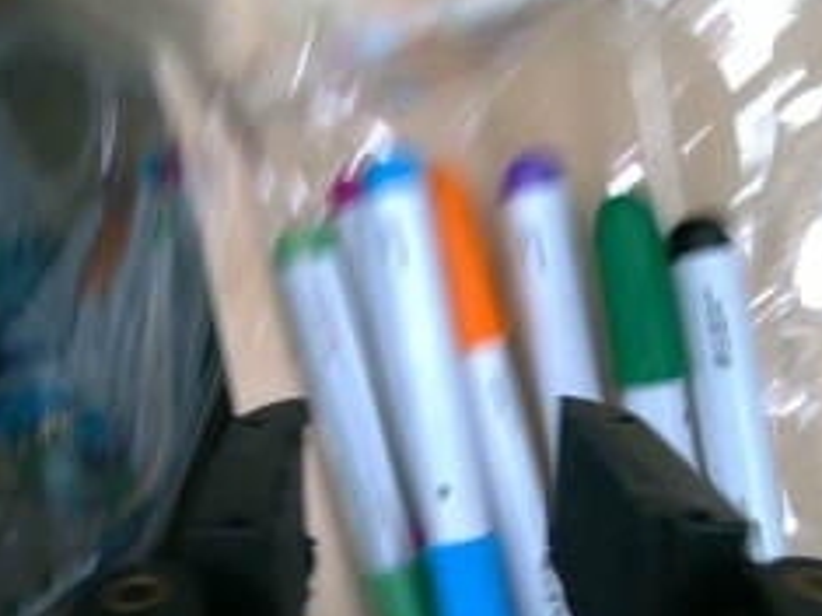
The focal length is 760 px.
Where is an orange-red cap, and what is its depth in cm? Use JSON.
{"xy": [466, 257], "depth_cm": 18.4}
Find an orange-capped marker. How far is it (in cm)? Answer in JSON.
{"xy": [494, 393], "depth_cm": 18.4}
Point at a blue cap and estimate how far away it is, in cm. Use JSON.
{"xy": [473, 607], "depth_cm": 18.3}
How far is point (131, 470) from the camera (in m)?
0.228
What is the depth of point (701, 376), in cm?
17.8
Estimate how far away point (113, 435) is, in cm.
22.8
